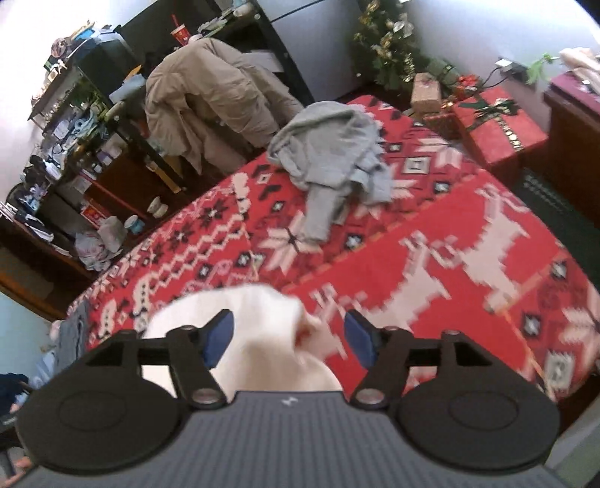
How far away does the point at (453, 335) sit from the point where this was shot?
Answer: 8.0 centimetres
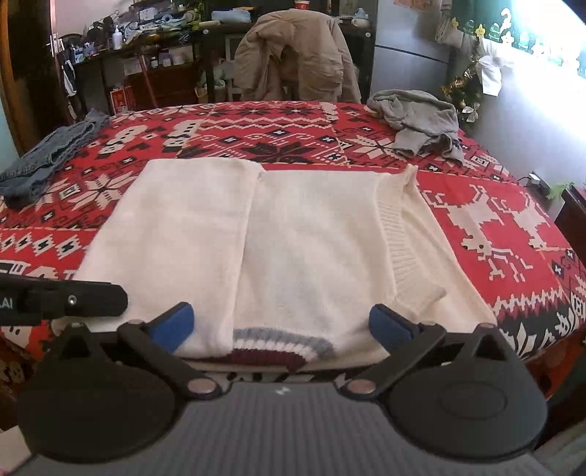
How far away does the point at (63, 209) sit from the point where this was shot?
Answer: 25.6 centimetres
